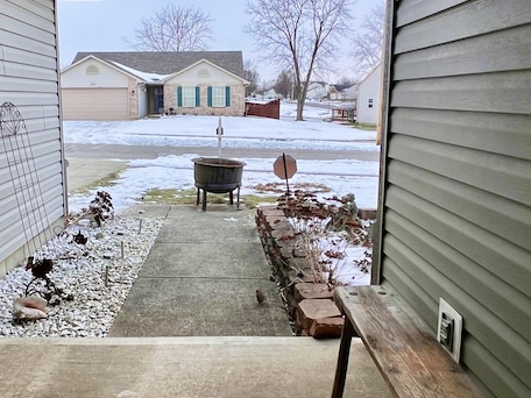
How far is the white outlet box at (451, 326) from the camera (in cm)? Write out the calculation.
Endpoints: (440, 298), (458, 363)
Physical size ≈ 23.8 cm
Apparent size = √((458 - 440)² + (363 - 298)²) = 67 px
Focal length ≈ 490 px
Distance = focal length × physical size / apparent size = 490 × 23.8 / 67 = 174.1 cm
